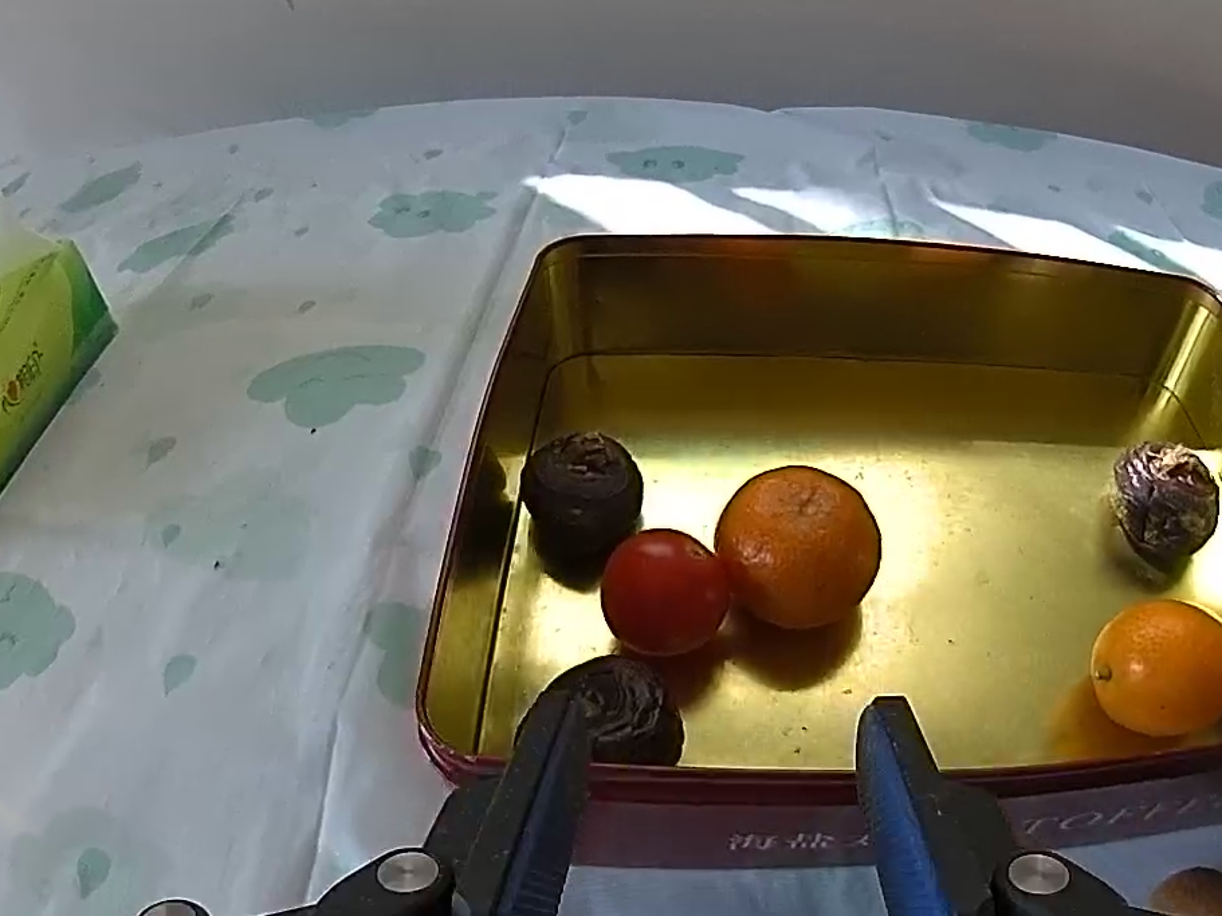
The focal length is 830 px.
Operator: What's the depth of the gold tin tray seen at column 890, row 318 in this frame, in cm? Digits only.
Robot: 27.4
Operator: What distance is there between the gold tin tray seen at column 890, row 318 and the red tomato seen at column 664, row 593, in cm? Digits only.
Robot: 13.8
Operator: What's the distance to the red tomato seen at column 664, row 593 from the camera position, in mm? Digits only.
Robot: 191
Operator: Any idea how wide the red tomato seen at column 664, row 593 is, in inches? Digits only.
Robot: 1.2
